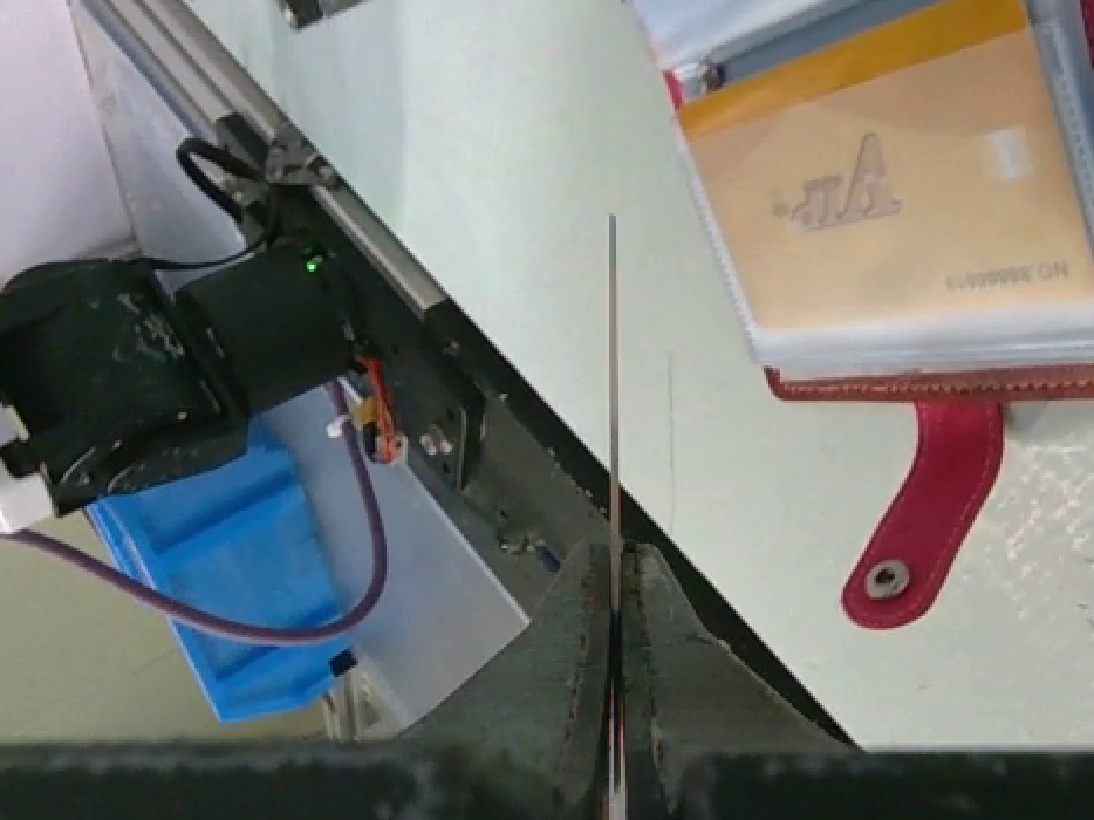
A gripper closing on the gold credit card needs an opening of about 6 centimetres.
